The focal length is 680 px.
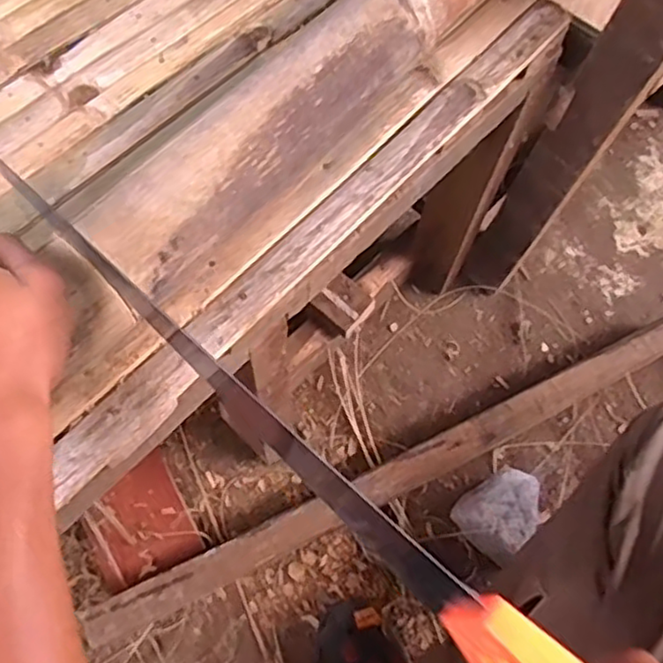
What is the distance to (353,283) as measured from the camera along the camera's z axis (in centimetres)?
83.9

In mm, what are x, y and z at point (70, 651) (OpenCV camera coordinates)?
(-101, 124, 263)

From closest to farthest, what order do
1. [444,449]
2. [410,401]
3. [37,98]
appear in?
[37,98], [444,449], [410,401]

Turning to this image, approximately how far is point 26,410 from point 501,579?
0.470 m

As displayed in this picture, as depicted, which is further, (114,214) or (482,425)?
(482,425)

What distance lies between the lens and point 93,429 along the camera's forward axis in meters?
0.385

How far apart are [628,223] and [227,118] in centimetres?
78.1

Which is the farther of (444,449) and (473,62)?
(444,449)

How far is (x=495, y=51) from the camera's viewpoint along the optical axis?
521 millimetres

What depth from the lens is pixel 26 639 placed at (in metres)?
0.251

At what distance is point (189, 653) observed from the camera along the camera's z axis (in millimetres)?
743

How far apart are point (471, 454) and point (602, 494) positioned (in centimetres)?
19.1

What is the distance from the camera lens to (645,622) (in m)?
0.550

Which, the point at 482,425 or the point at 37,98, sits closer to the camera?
the point at 37,98

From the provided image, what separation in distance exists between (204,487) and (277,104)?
541 mm

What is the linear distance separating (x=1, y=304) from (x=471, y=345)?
2.286 ft

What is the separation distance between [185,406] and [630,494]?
0.389 meters

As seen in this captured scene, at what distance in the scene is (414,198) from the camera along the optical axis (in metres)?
0.515

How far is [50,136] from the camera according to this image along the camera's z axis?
0.471m

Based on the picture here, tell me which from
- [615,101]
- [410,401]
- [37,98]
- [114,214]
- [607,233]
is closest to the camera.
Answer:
[114,214]

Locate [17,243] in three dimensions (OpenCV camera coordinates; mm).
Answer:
(-154, -43, 332)

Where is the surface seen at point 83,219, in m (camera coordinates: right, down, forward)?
(-0.130, -0.059, 0.356)

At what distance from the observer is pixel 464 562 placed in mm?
829
